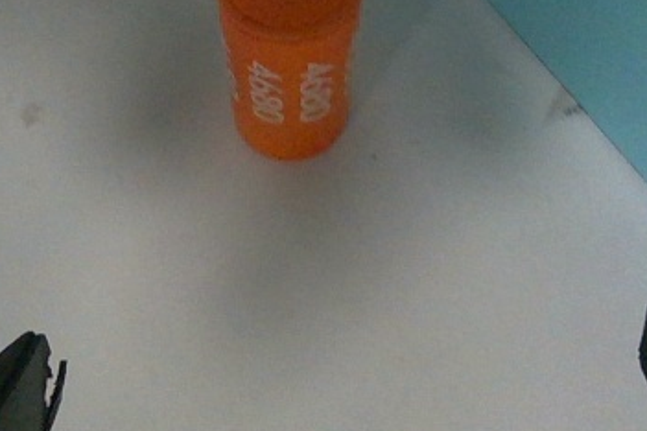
> Am I, at my fingertips, closer than 90 mm to the cylinder? Write 1 for yes and 0 for no.
0
